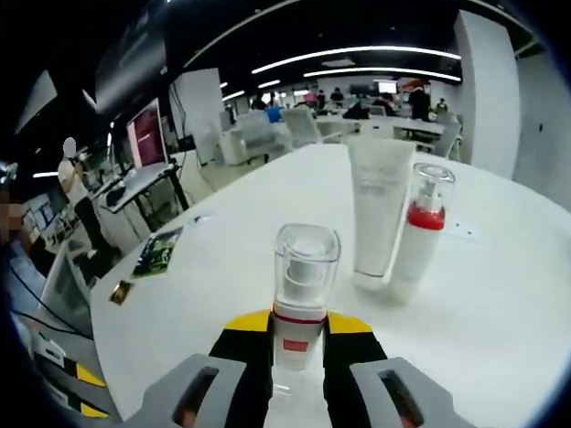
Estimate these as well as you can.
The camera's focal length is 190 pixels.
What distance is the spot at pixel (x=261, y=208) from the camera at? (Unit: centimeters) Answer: approximately 46 centimeters
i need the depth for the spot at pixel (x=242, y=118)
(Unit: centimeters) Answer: approximately 260 centimeters
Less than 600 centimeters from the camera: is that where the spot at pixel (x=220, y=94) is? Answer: yes
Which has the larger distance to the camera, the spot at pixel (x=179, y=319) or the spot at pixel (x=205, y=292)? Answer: the spot at pixel (x=205, y=292)
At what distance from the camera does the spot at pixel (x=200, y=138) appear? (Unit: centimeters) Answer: approximately 391 centimeters
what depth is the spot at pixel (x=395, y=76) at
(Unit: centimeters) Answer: approximately 349 centimeters
